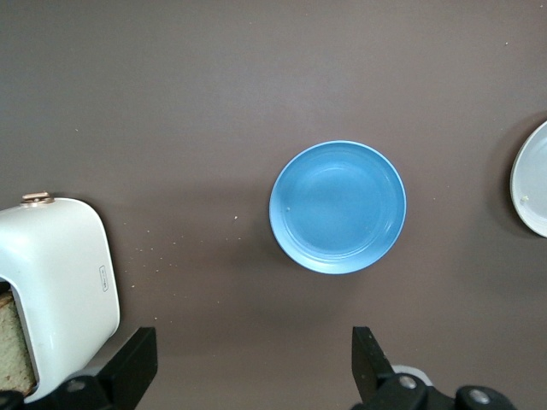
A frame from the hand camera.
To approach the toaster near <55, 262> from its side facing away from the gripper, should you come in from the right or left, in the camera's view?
Left.

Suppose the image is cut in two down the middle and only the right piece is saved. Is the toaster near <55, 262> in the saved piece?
No.

